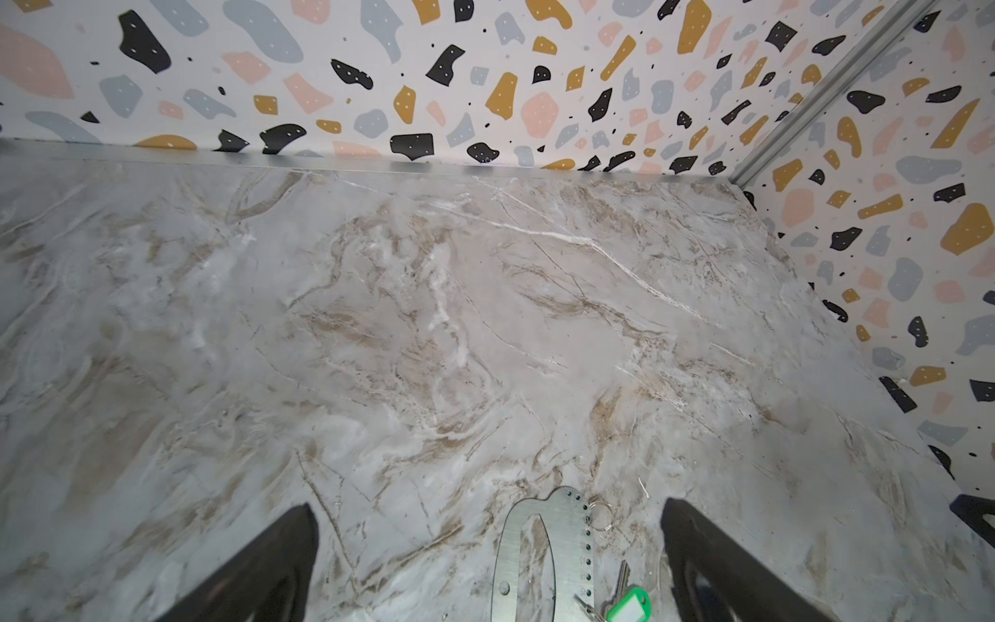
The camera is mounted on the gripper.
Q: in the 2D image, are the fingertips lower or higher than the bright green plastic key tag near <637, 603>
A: Higher.
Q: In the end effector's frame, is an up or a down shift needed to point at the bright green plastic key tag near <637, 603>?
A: Down.
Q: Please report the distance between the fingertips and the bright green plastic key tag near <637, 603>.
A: Roughly 277 millimeters.
